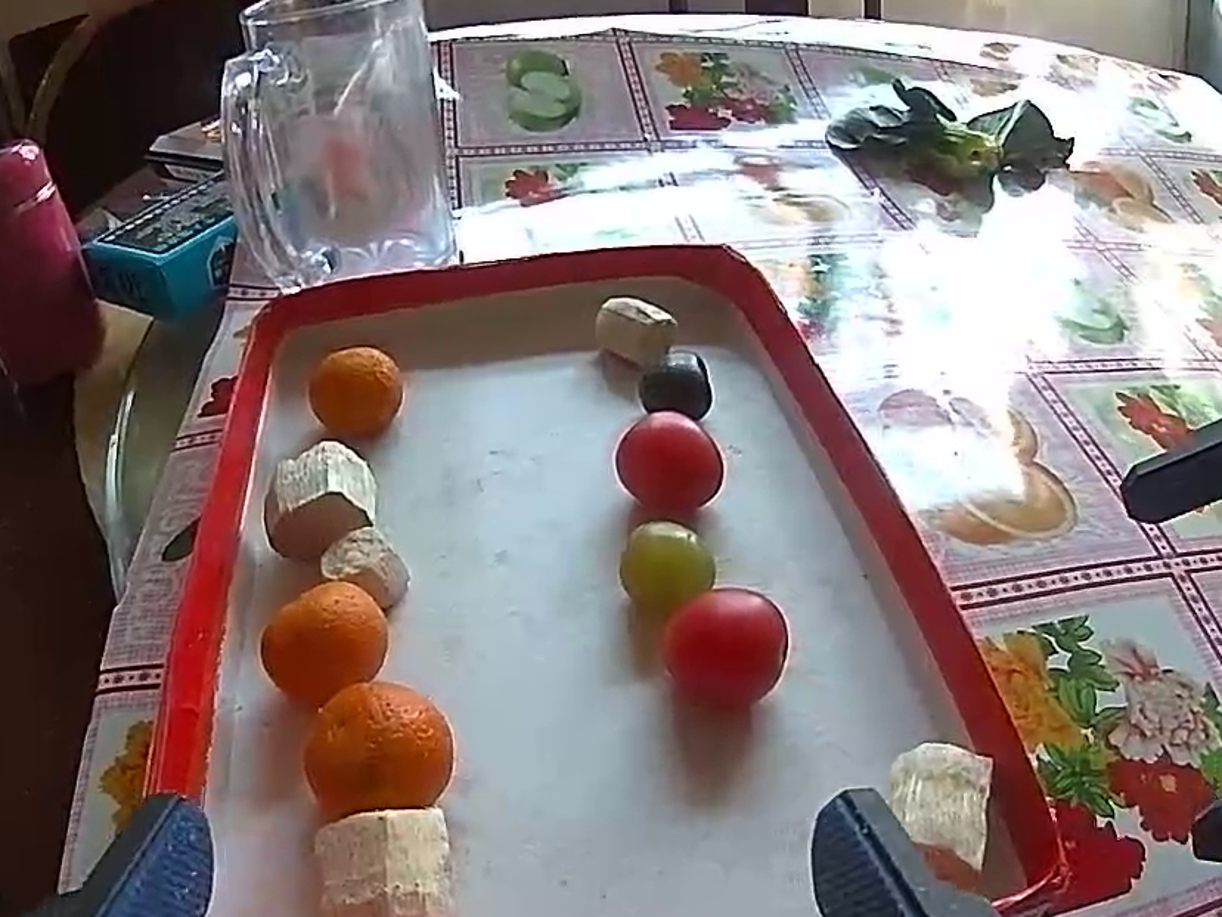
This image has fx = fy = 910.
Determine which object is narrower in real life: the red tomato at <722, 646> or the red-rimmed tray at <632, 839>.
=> red tomato
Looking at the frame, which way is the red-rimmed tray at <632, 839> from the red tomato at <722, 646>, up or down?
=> down
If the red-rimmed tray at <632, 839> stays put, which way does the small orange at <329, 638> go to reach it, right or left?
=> right
